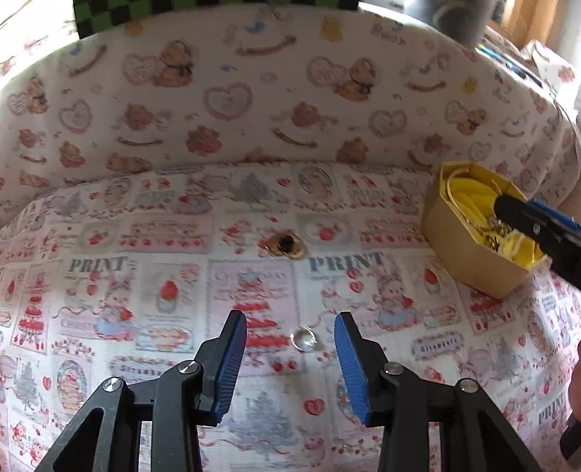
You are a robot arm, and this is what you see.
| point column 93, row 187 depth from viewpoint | 19.4 centimetres |
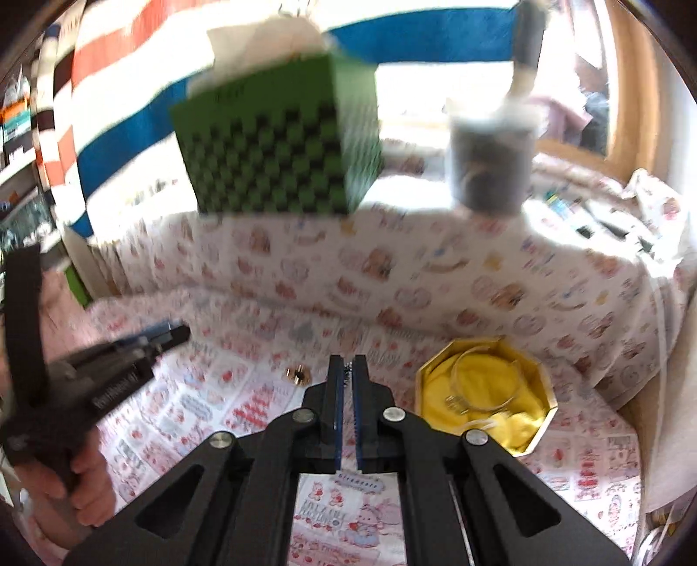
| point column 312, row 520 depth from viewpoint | 14.7 centimetres |
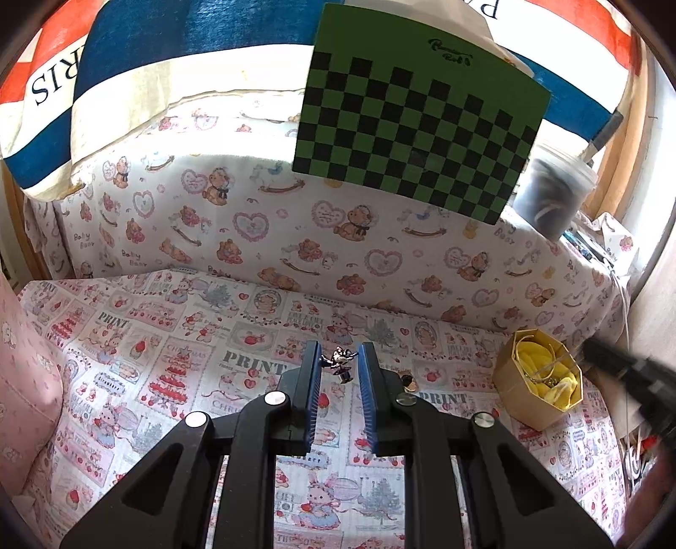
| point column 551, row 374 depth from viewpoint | 21.9 centimetres |
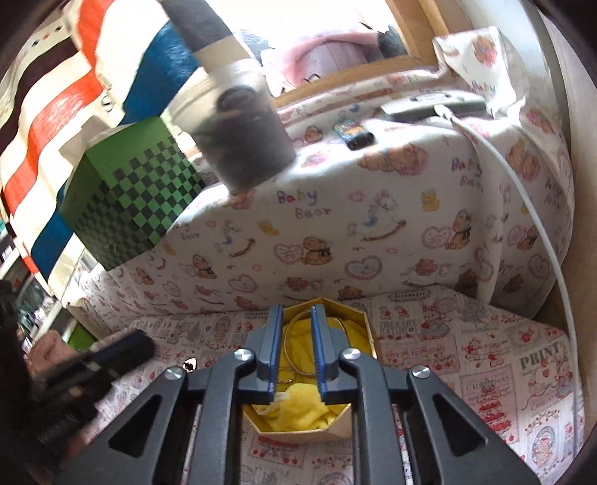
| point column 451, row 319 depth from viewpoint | 16.7 centimetres |
